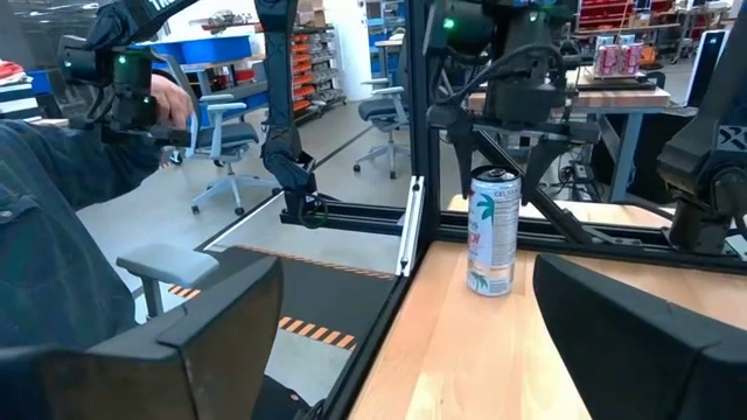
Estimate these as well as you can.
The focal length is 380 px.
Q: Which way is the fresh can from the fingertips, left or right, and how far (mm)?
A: Right by 129 mm
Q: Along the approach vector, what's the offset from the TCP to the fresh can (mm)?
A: 301 mm
